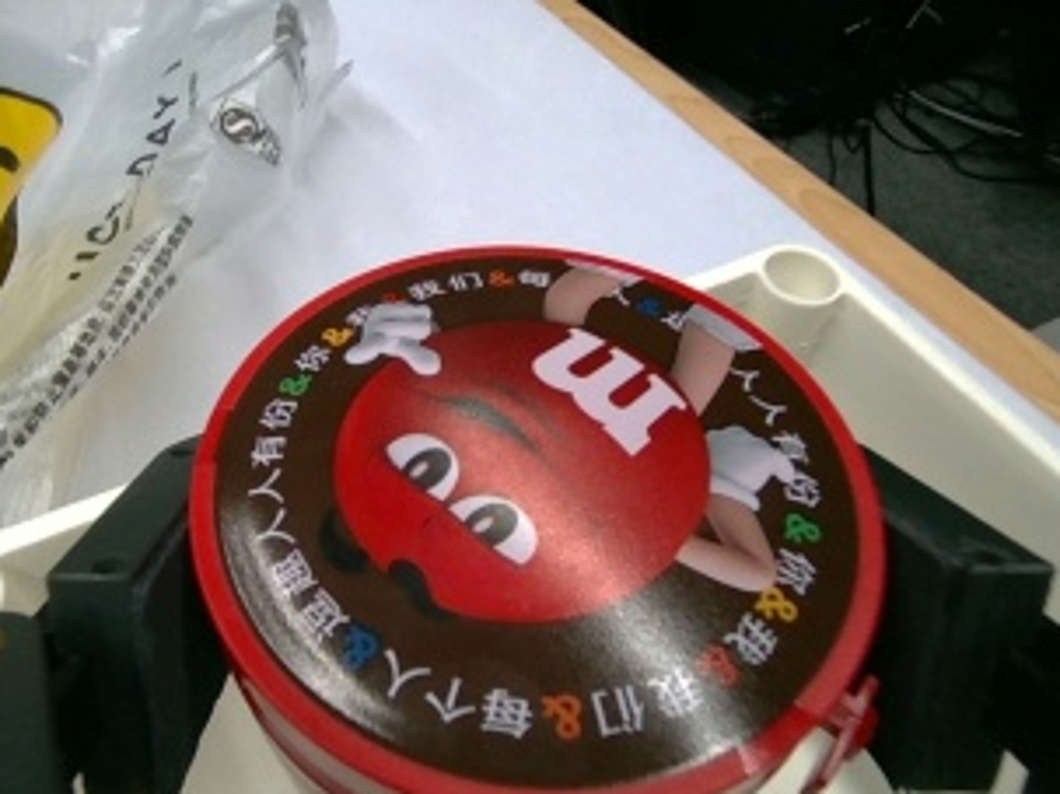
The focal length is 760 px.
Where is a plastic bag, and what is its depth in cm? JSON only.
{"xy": [85, 134], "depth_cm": 27.0}
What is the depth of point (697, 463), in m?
0.075
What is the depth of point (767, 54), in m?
1.440
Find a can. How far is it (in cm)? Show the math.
Position in the image: (536, 550)
Edge pixels: (194, 540), (879, 540)
Size in the image = 879 - 194 = 685 px
Actual size: about 6.3 cm
Depth = focal length * actual size / size in the image = 760 * 6.3 / 685 = 7.0 cm
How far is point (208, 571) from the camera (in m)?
0.069
